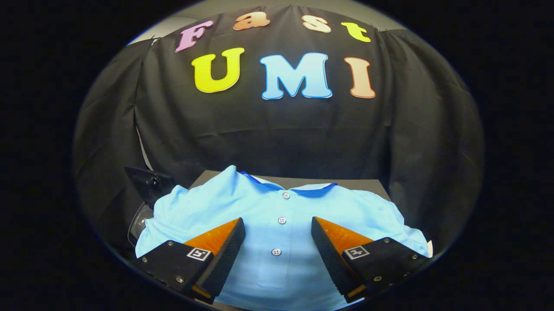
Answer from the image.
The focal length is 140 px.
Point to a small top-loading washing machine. I can't see the small top-loading washing machine here.
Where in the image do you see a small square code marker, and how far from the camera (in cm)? <199, 254>, 6 cm
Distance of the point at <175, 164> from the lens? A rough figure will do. I'd say 76 cm.
